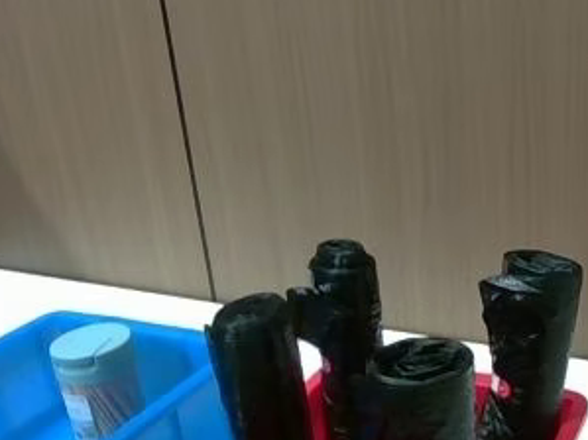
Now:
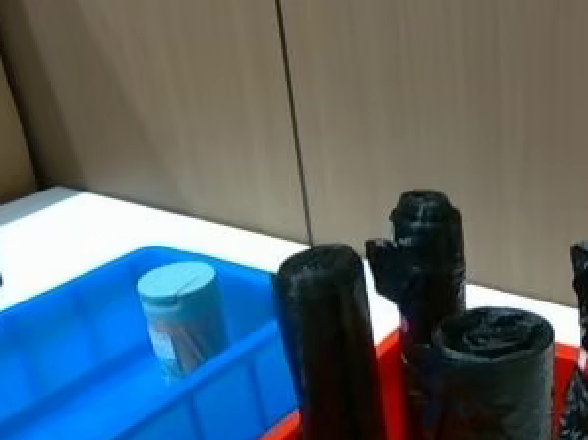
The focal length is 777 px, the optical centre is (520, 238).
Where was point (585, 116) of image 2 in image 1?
[478, 165]
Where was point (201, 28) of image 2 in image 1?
[93, 94]
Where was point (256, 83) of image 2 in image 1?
[153, 145]
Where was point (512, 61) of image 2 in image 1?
[407, 117]
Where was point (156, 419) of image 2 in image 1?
out of view
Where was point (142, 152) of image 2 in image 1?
[30, 219]
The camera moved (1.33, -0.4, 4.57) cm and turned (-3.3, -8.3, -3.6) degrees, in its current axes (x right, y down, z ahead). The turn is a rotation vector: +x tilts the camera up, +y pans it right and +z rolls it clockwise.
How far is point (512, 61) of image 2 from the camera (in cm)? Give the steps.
Same point in image 1: (407, 117)
Lens distortion: small
Without the rotation = (407, 117) rotated by (3.3, 8.3, 3.6) degrees = (529, 69)
Shift in x = 529 − 512 = 17 px
Pixels from centre = 529 − 520 = 9 px
Depth = (focal length × move right − pixels from centre × move ahead) ÷ shift = (777 × 1.33 − 9 × 4.57) ÷ 17 = (1033.41 − 41.13) ÷ 17 = 992.28 ÷ 17 = 58.4 cm
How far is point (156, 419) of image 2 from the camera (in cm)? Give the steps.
Same point in image 1: out of view, so can't triangulate
Depth by eye ≈ 40.9 cm
